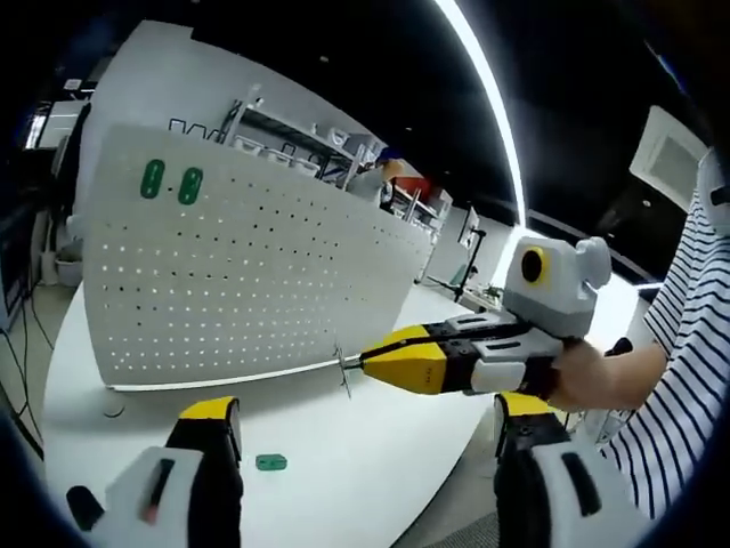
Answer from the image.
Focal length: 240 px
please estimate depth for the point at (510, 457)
0.055 m

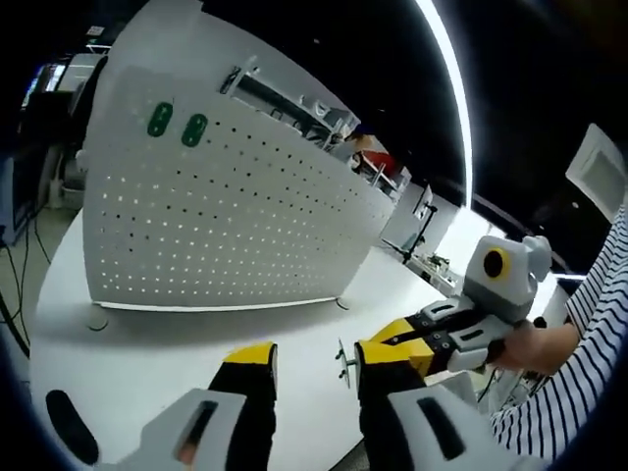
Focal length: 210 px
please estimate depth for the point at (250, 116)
0.238 m

